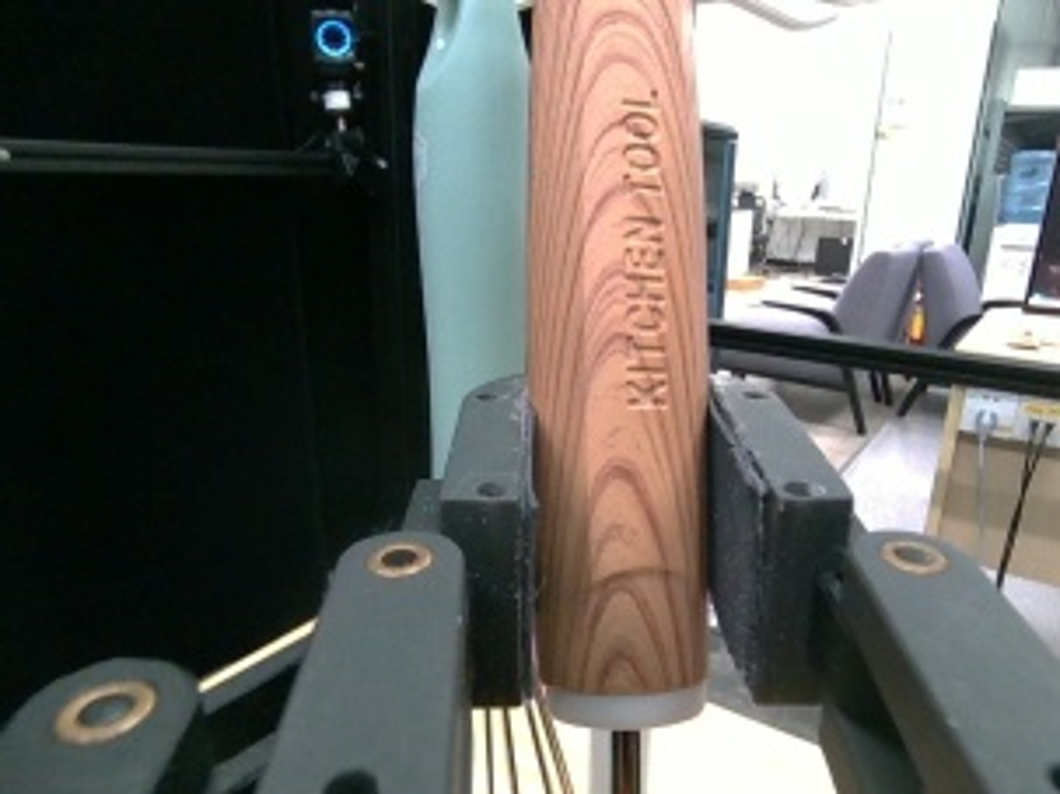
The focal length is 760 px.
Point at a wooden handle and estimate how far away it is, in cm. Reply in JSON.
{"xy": [617, 299], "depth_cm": 9.3}
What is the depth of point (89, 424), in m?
1.097
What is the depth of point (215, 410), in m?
1.258
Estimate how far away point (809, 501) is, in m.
0.074
